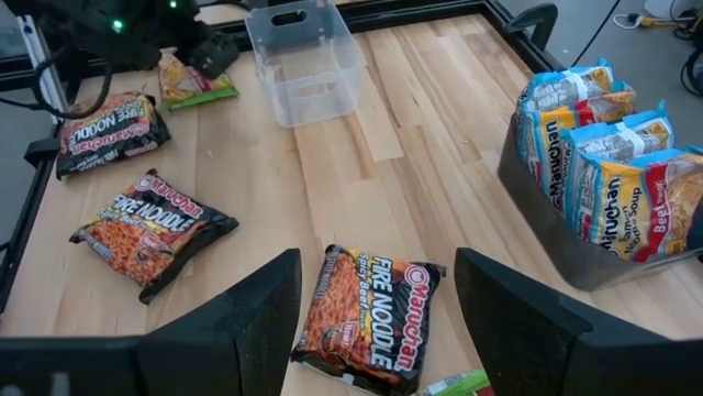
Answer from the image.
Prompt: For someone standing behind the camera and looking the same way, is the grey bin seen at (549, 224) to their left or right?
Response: Right.

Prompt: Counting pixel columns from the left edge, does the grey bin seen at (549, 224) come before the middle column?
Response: No.

